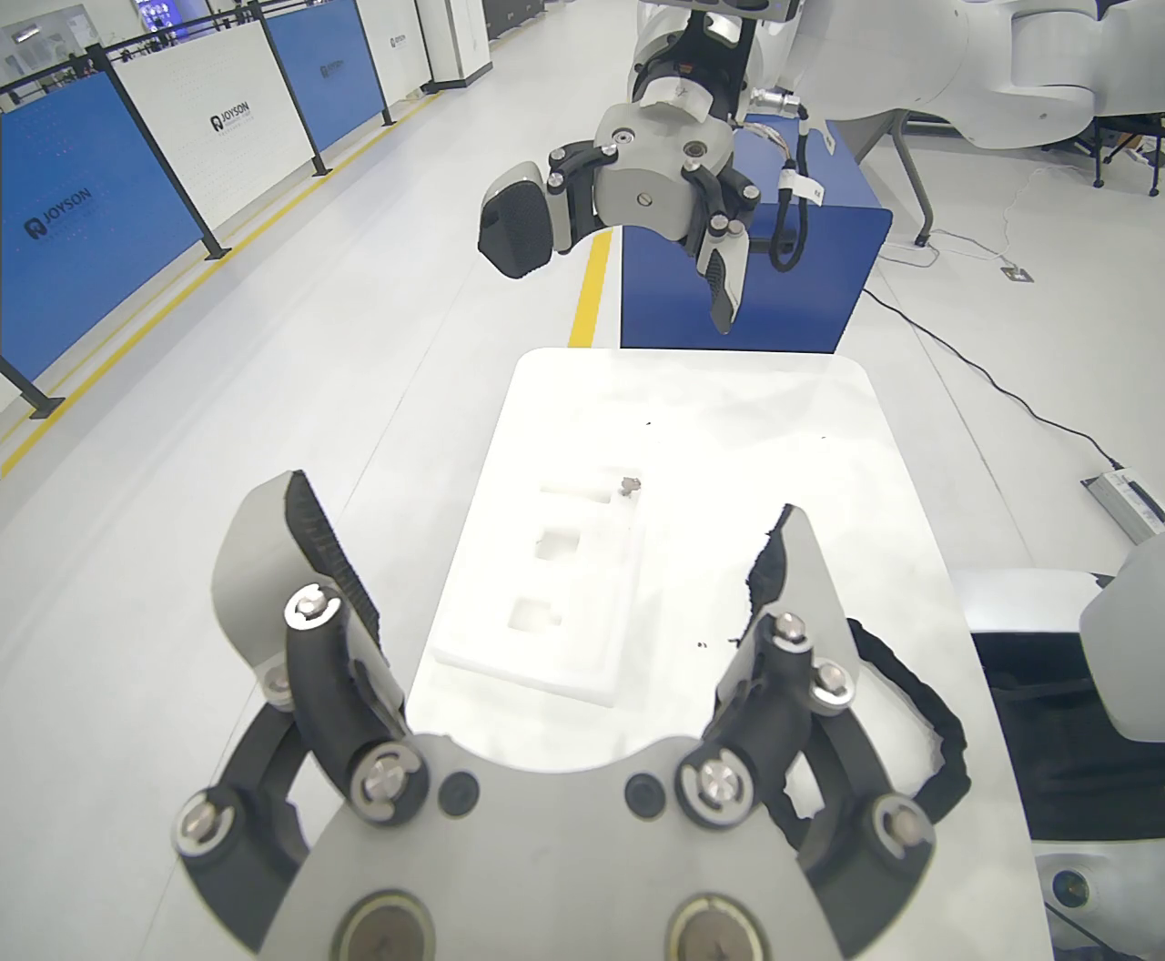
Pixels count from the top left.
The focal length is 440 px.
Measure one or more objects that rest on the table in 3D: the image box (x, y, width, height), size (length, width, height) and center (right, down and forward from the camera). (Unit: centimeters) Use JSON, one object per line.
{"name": "white foam tray", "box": [433, 465, 217, 241], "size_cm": [29.0, 18.9, 2.7], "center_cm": [-2.6, 10.0, 52.5]}

